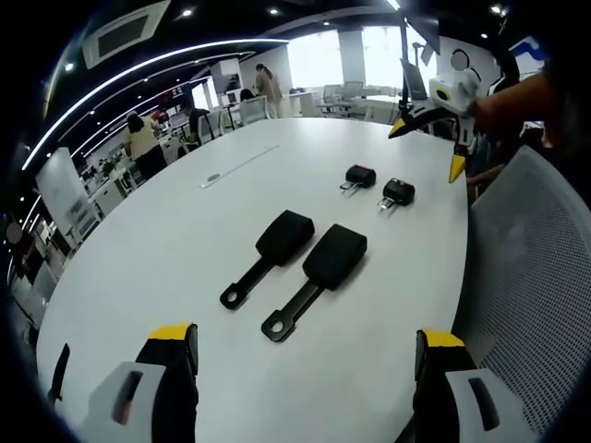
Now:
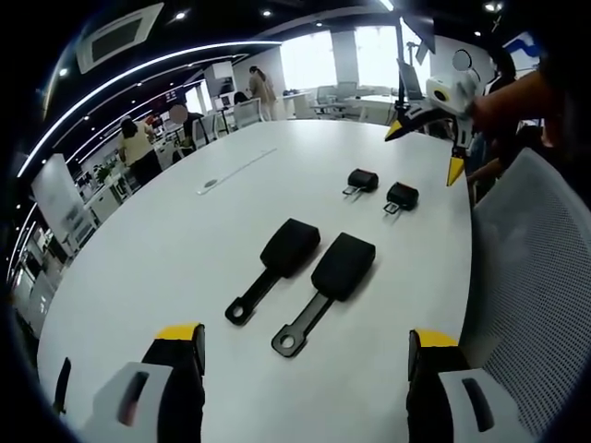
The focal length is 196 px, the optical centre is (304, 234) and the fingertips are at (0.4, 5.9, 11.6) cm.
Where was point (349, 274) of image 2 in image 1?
[340, 264]
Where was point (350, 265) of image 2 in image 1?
[341, 255]
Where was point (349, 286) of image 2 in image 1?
[340, 276]
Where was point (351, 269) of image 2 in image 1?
[342, 259]
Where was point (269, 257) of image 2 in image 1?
[264, 247]
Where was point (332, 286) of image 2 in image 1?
[323, 275]
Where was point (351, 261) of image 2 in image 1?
[342, 252]
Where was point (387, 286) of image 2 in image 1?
[379, 278]
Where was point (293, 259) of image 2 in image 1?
[287, 249]
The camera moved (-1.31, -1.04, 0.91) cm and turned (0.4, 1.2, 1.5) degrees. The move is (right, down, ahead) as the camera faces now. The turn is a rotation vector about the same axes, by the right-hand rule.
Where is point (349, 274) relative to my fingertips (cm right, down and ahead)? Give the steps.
Match in image 1: (340, 264)
Lens distortion: too large to triangulate
Depth ≈ 20.6 cm
Right of the camera ≈ 4.9 cm
Down from the camera ≈ 4.4 cm
From the fingertips = (right, down, depth) - fingertips = (4.9, 4.4, 20.6) - (0.4, 5.9, 11.6) = (4.5, -1.5, 9.0) cm
Would closing now pinch that exact spot? no
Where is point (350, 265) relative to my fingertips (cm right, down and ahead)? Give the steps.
Match in image 1: (341, 255)
Lens distortion: small
Corrected for the turn = (341, 255) rotated by (-0.4, -1.2, -1.5) degrees = (337, 255)
Parallax in x = 337 - 350 = -13 px
Pixels from centre = 337 - 304 = 33 px
Depth = (focal length × move right - pixels from centre × move ahead) / parallax = (196 × (-1.31) - 33 × 0.91) / (-13) = (-256.76 - 30.03) / (-13) = -286.79 / (-13) = 22.1 cm
Right of the camera ≈ 5.3 cm
Down from the camera ≈ 3.6 cm
From the fingertips = (right, down, depth) - fingertips = (5.3, 3.6, 22.1) - (0.4, 5.9, 11.6) = (4.9, -2.3, 10.5) cm
Would closing now pinch that exact spot? no
